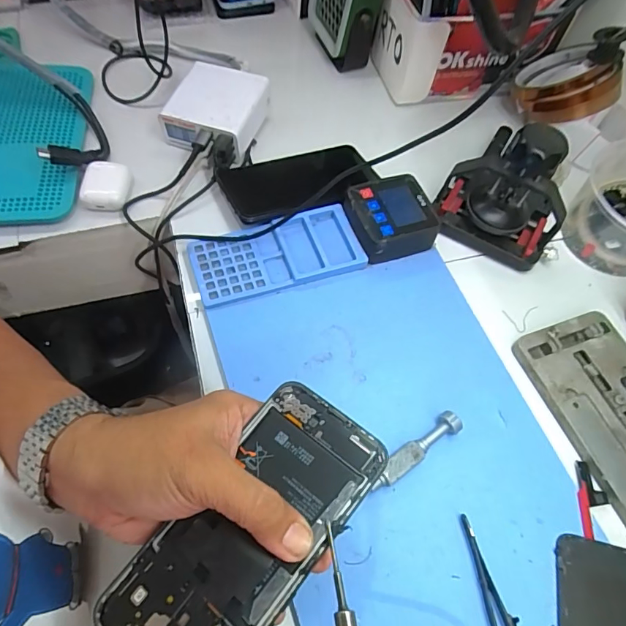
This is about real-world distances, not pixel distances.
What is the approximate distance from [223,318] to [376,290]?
13.7cm

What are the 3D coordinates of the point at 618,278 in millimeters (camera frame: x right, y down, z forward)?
(287, -30, 446)

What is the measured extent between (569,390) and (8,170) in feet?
1.811

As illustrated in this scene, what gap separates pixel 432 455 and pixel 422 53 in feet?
1.361

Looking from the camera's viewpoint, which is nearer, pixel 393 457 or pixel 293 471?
pixel 293 471

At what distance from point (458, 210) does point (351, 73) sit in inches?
9.60

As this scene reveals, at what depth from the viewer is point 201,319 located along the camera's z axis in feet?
1.252

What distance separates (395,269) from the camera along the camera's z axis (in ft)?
1.375

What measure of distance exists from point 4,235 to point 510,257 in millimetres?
471

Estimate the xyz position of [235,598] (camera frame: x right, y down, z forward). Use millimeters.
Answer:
(-37, 138, 206)

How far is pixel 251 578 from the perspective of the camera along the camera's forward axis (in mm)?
211

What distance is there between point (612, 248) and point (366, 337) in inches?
10.41

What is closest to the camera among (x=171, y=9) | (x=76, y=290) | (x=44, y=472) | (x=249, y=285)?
(x=44, y=472)

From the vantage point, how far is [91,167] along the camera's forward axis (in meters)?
0.434

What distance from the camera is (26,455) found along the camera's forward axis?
0.767 feet

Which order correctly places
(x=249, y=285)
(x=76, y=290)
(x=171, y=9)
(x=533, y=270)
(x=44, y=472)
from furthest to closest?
(x=171, y=9), (x=76, y=290), (x=533, y=270), (x=249, y=285), (x=44, y=472)

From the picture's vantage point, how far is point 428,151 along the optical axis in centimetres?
59.5

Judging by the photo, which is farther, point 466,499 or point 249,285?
point 249,285

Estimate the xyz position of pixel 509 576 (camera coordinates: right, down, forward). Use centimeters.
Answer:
(13.1, 17.8, 29.9)

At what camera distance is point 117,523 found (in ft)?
0.731

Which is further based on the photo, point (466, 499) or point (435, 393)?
point (435, 393)

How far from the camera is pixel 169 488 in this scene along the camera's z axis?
0.202 metres

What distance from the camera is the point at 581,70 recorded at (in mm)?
480
